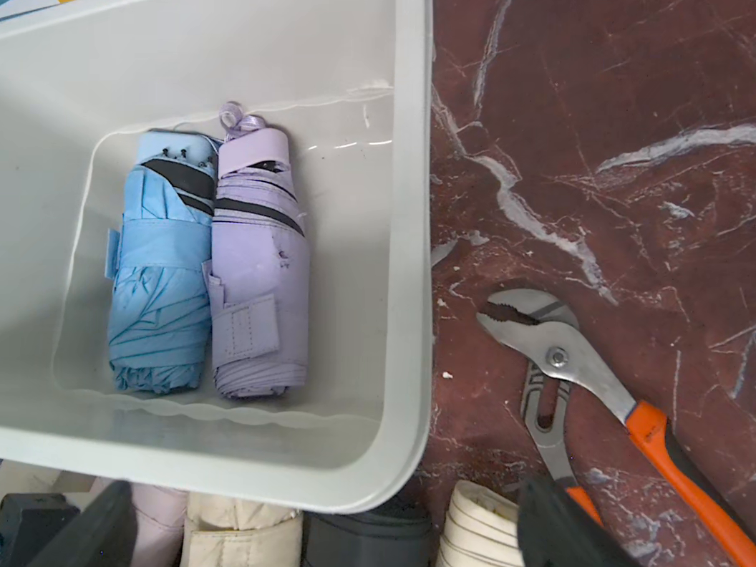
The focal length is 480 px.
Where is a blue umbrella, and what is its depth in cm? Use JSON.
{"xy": [160, 268], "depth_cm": 31.4}
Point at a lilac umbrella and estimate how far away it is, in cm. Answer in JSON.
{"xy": [260, 268], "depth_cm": 29.5}
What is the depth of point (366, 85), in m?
0.297
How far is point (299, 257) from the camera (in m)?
0.302
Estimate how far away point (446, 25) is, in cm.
34.9
